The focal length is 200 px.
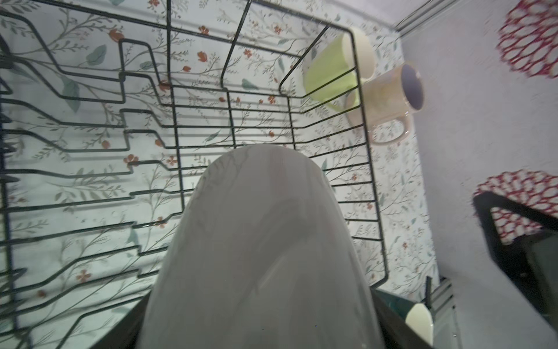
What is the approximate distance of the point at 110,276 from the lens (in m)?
0.21

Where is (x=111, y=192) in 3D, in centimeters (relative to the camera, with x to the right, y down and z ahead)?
(-17.5, 2.1, 22.3)

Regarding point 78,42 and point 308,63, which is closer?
point 78,42

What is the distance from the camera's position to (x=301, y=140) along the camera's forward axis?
0.35 metres

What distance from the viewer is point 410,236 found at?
0.49 metres

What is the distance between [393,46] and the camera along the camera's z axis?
1.802ft

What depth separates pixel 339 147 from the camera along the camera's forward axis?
15.61 inches

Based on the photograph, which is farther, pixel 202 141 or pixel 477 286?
pixel 477 286

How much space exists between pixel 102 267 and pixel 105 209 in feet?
0.20

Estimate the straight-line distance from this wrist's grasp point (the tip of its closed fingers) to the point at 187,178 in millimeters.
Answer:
199

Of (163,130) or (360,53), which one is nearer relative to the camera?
(163,130)

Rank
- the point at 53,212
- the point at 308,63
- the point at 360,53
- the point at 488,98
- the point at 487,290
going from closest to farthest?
the point at 53,212 < the point at 360,53 < the point at 308,63 < the point at 488,98 < the point at 487,290

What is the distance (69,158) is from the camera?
8.23 inches

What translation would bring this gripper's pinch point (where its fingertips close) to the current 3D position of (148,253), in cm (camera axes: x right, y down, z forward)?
(-14.0, 4.0, 13.8)

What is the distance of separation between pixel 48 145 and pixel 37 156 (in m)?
0.01

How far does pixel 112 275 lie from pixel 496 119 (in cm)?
82.3

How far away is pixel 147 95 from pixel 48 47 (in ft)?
0.33

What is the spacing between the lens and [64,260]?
200 millimetres

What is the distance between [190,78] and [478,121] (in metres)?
0.70

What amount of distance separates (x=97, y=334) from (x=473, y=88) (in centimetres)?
86.9

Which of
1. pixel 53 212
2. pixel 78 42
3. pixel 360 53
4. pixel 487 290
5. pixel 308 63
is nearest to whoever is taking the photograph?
pixel 53 212

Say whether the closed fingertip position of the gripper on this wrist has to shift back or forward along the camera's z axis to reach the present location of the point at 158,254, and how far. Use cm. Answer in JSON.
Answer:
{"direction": "forward", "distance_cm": 14.3}

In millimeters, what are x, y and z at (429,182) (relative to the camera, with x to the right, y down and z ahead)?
(521, 30, 615)

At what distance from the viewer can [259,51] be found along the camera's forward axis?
33.3 centimetres

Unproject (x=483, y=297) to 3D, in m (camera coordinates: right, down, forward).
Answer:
(0.611, 0.325, 0.544)

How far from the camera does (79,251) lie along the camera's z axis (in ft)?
0.68

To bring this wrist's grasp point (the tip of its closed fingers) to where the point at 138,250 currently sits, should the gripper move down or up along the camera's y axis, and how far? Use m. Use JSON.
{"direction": "down", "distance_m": 0.035}
